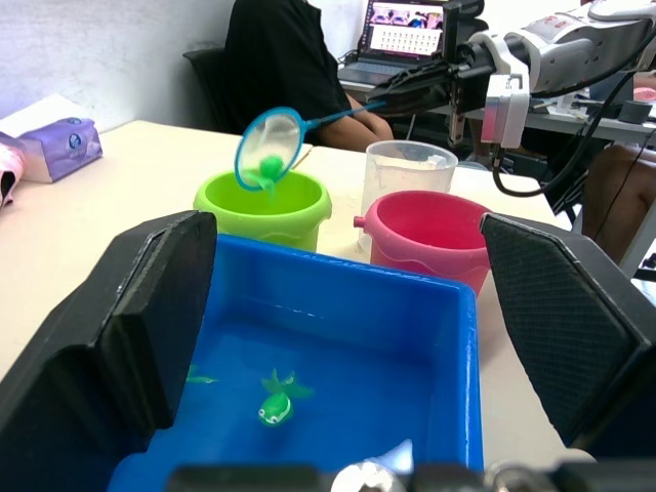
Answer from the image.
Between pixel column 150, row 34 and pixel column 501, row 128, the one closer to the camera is pixel column 501, row 128.
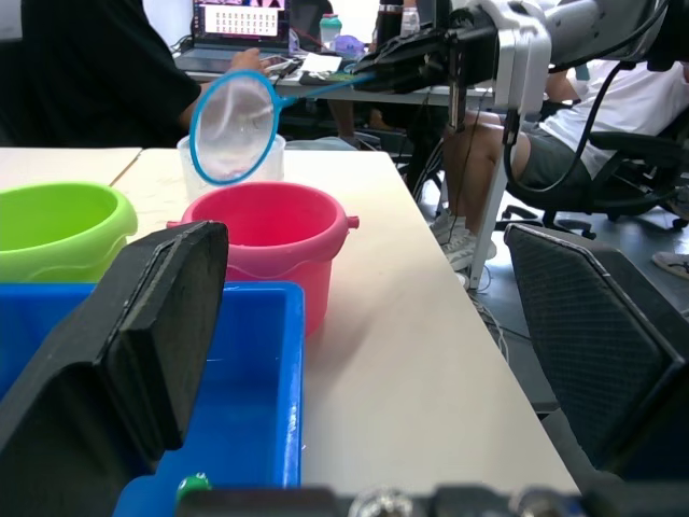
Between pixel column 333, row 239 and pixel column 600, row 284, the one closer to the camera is pixel column 600, row 284.
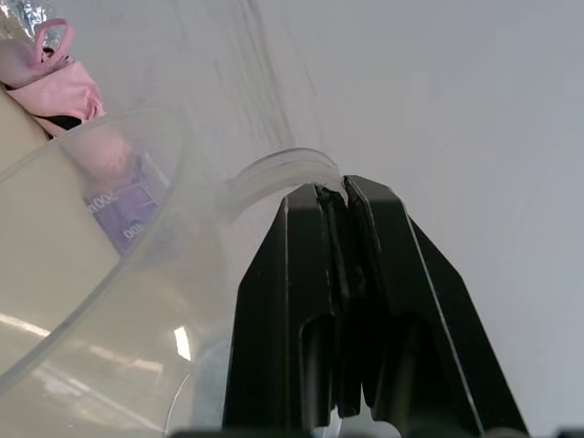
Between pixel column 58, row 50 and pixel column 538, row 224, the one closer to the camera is pixel column 58, row 50.
